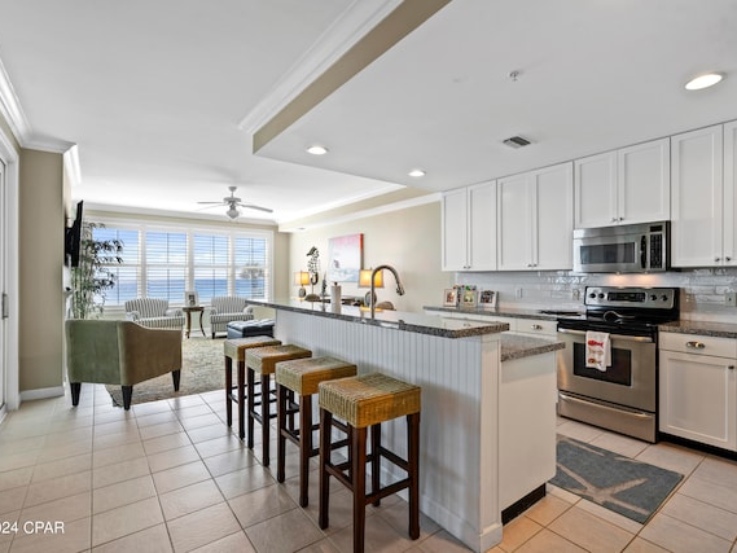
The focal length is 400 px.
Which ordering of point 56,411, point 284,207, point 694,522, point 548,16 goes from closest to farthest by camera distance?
point 548,16 < point 694,522 < point 56,411 < point 284,207

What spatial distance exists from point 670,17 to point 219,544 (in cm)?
302

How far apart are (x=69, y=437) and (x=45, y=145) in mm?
2817

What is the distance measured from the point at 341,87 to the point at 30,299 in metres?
3.80

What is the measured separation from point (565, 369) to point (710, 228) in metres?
1.48

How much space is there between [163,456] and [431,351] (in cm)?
205

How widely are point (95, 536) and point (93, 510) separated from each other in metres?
0.25

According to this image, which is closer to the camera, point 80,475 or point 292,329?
point 80,475

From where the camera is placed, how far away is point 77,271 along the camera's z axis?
5.36m

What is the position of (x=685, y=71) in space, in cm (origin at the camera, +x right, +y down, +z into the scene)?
(166, -107, 199)

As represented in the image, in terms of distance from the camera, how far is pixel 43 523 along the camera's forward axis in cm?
204

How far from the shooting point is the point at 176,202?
7479 mm

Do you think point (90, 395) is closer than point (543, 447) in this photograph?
No

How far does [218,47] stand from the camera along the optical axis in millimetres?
2395

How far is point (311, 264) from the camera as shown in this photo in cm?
832

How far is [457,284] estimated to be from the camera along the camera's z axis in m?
4.97

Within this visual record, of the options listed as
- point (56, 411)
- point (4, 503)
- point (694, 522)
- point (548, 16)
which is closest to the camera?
point (548, 16)

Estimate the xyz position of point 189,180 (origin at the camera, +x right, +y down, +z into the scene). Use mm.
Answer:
(-2556, -1379, 5804)

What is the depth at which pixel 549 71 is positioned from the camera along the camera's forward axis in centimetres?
202

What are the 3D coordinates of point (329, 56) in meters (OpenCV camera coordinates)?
(-0.22, -1.29, 2.32)

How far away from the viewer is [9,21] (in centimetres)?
224

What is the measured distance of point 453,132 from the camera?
9.42ft
